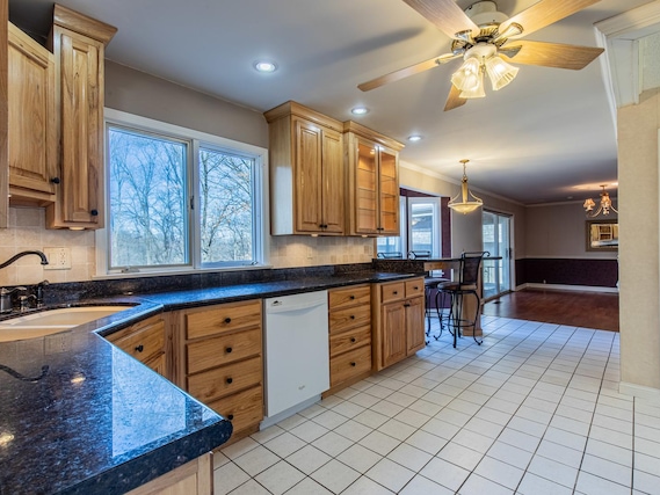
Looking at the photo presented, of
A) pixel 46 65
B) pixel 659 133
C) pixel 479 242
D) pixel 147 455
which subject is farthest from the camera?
pixel 479 242

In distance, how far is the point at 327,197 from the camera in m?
3.21

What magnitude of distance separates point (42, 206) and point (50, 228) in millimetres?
126

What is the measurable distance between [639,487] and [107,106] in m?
3.59

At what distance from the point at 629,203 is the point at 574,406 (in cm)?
161

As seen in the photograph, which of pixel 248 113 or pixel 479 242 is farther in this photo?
pixel 479 242

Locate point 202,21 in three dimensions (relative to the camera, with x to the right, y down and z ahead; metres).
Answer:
(-0.69, -1.22, 1.78)

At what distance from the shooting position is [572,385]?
298 centimetres

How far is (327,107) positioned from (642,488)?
3.11 meters

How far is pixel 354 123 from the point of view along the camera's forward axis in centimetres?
334

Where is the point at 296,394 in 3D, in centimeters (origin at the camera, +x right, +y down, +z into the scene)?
(-24, 105, 239)

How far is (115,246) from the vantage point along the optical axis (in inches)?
85.0

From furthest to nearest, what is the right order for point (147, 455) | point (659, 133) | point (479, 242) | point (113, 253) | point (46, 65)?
1. point (479, 242)
2. point (659, 133)
3. point (113, 253)
4. point (46, 65)
5. point (147, 455)

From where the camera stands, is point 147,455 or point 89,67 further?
point 89,67

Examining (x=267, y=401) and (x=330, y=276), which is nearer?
(x=267, y=401)

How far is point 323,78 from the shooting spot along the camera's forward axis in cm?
243

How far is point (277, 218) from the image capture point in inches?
117

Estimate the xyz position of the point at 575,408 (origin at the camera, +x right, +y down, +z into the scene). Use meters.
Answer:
(1.79, 1.18, 2.55)

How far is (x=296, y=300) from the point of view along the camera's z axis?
2.38m

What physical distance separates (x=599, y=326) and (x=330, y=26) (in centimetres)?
565

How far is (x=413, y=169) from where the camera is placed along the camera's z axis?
5077 millimetres

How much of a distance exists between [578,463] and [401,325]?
163 cm

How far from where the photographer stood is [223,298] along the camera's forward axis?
198 cm
